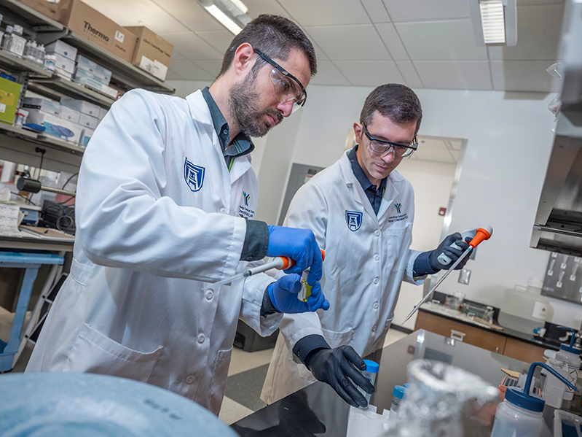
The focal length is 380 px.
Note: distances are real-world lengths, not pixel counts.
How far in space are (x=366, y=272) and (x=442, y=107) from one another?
3257mm

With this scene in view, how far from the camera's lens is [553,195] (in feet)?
2.56

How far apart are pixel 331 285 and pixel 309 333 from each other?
0.38 meters

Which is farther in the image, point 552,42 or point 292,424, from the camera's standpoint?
point 552,42

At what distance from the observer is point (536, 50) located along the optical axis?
301 cm

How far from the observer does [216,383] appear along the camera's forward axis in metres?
1.12

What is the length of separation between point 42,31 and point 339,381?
319 centimetres

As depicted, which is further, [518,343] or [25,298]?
[518,343]

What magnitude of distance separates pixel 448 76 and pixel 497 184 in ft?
3.87

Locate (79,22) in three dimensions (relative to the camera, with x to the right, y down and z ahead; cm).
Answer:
(-152, -141, 279)

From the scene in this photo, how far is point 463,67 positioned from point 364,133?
2623 mm

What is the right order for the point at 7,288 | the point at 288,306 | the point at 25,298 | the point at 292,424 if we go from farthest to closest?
the point at 7,288, the point at 25,298, the point at 288,306, the point at 292,424

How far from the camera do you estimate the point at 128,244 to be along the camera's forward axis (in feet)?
2.40

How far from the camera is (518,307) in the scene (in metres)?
3.46

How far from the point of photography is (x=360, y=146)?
161cm

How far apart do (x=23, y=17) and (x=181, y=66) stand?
2653 mm

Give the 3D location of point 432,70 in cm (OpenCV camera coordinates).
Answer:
(138, -145, 372)

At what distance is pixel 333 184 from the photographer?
1.51 m

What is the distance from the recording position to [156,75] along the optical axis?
3.42 metres

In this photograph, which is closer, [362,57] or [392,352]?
[392,352]

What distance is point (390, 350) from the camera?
146cm

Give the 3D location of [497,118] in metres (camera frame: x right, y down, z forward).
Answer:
(2.10, -1.01, 3.84)

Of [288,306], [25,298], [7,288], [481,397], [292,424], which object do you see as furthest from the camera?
[7,288]
